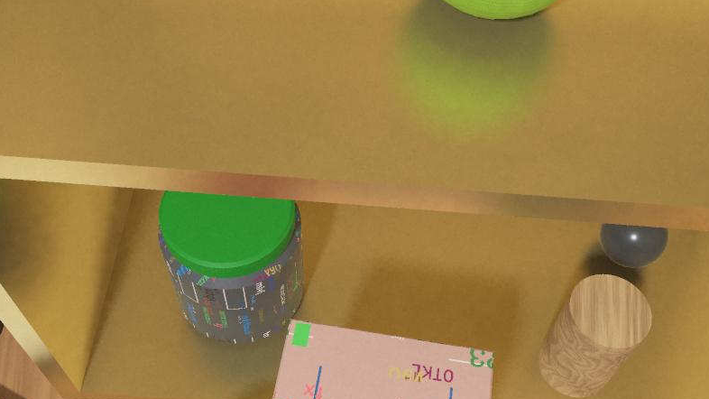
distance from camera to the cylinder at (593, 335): 42.1cm.
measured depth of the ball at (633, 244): 50.1cm.
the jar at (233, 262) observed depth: 41.2cm.
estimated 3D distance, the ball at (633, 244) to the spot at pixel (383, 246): 16.0cm.
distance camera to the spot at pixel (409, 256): 53.0cm.
